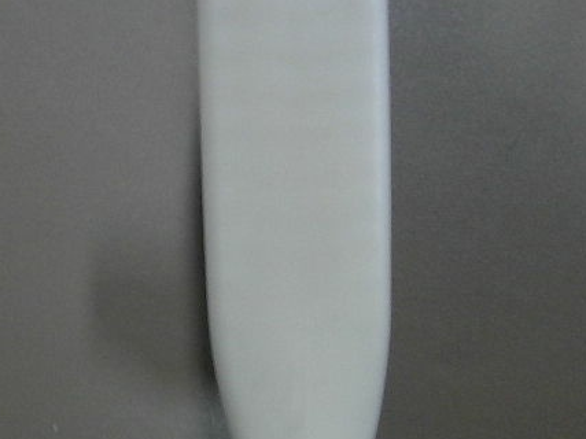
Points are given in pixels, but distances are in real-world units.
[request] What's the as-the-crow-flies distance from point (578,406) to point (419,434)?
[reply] ~52 mm
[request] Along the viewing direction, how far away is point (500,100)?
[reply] ~213 mm
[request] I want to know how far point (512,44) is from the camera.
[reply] ~213 mm
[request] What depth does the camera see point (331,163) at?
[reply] ~126 mm
